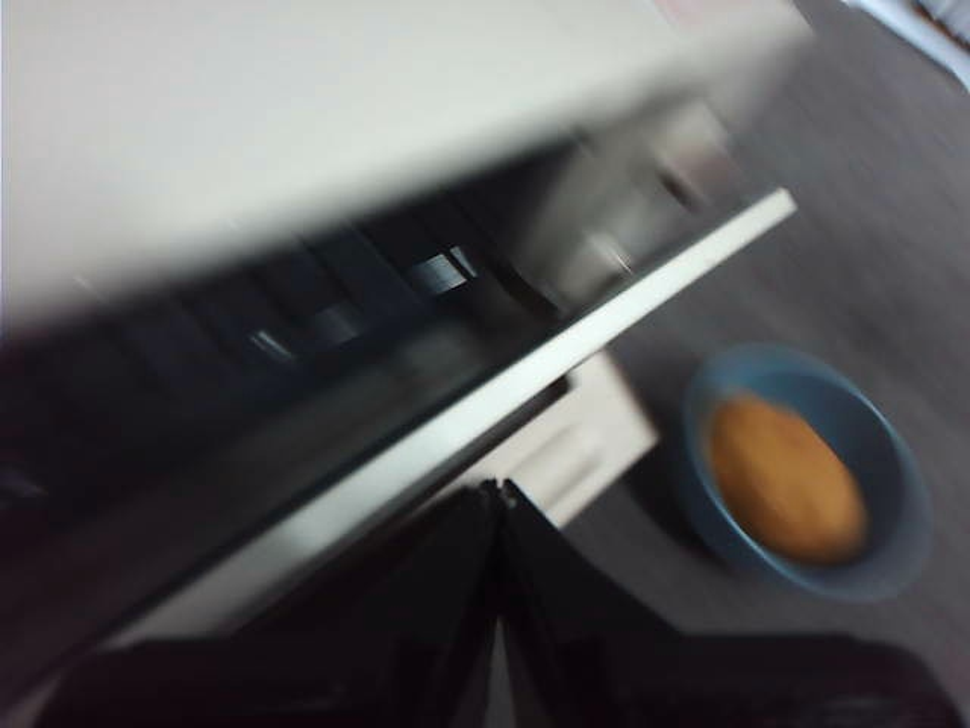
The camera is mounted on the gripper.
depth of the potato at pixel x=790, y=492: 316 millimeters
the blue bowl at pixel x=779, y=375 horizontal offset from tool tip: right by 145 millimeters
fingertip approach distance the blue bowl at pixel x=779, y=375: 228 millimeters
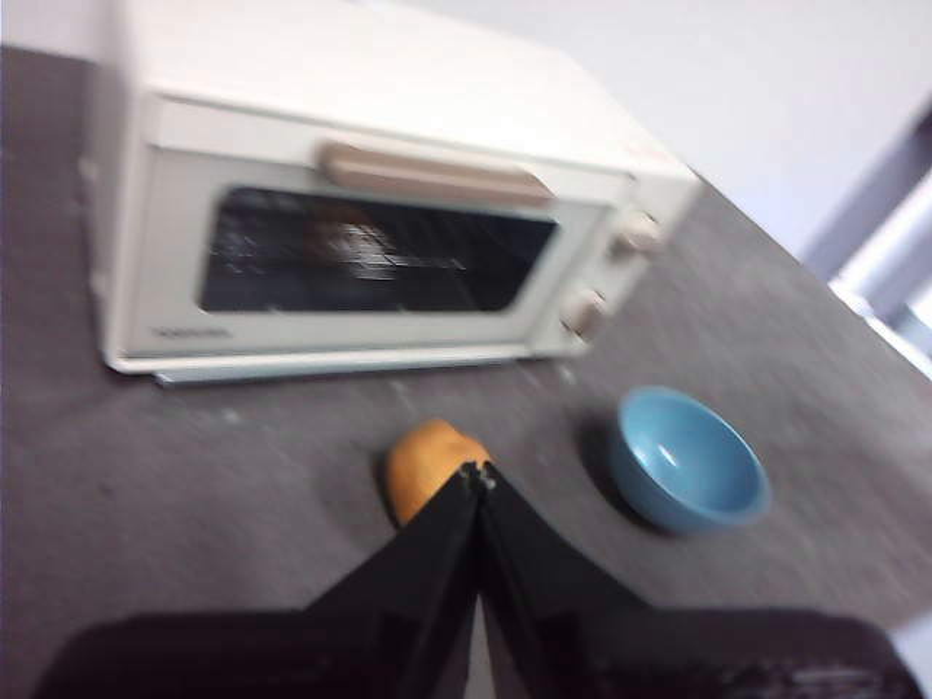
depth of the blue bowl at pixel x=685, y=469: 527 millimeters
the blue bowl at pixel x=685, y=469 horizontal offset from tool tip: right by 164 millimeters
